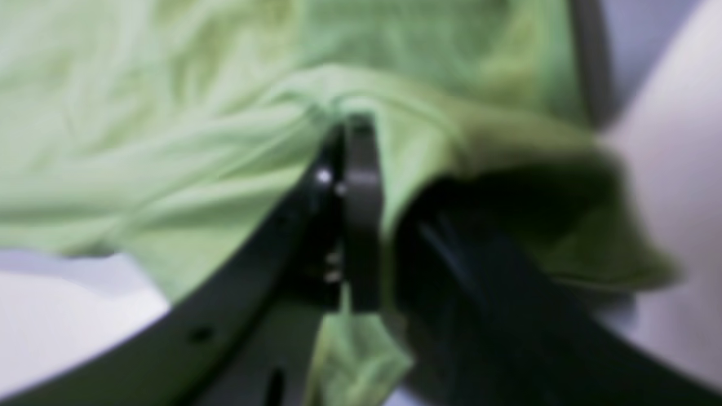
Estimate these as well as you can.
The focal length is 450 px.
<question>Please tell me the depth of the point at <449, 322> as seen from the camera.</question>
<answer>The depth of the point at <449, 322> is 3.0 in.</answer>
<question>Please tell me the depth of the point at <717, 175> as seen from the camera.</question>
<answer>The depth of the point at <717, 175> is 5.4 in.</answer>
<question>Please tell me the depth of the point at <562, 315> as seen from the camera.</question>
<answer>The depth of the point at <562, 315> is 2.4 in.</answer>
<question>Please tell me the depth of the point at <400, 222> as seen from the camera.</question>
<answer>The depth of the point at <400, 222> is 3.5 in.</answer>
